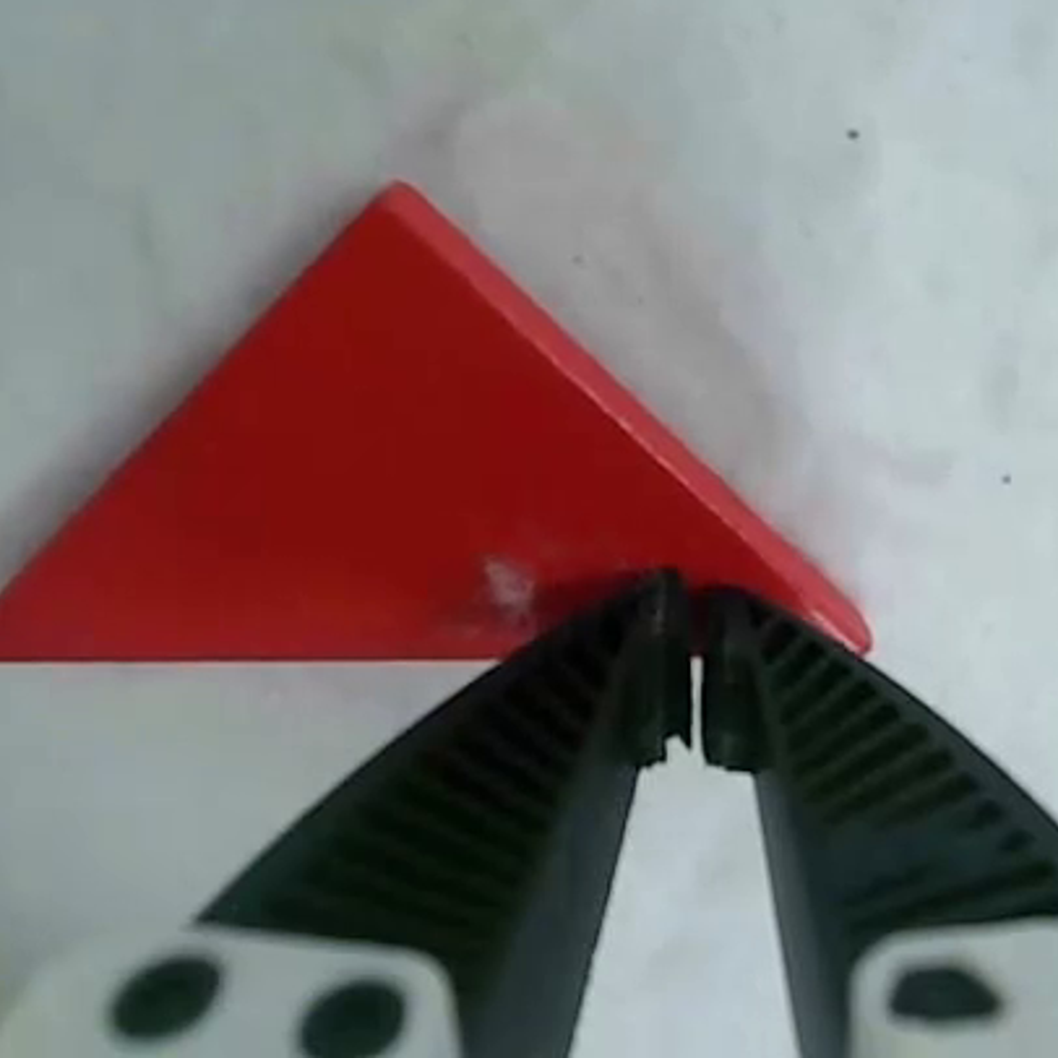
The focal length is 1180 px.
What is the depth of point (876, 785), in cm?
9.5
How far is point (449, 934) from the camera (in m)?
0.08
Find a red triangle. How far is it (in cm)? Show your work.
Location: (402, 472)
Opposite edges: (411, 191), (411, 657)
Span in the image = 657 - 191 = 466 px
Real span ≈ 5.0 cm
Distance = focal length · real span / span in the image = 1180 · 5.0 / 466 = 12.7 cm
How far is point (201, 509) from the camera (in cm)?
12.2
